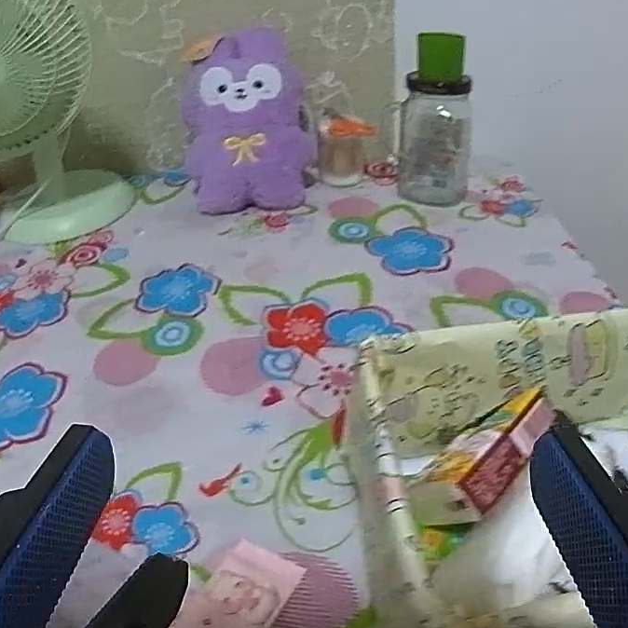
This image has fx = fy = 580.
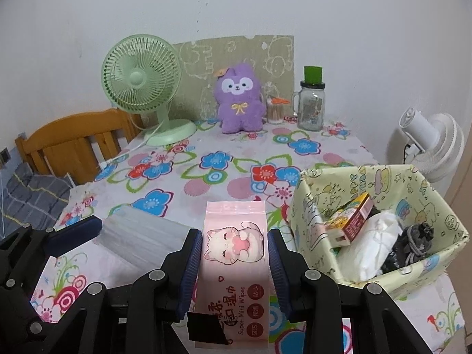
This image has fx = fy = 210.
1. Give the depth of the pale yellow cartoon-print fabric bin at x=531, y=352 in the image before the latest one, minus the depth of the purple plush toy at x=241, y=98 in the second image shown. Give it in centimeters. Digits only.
-26.9
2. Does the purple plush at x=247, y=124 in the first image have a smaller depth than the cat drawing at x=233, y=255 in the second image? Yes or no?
No.
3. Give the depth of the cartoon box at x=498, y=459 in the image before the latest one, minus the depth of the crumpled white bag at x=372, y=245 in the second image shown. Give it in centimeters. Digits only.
7.3
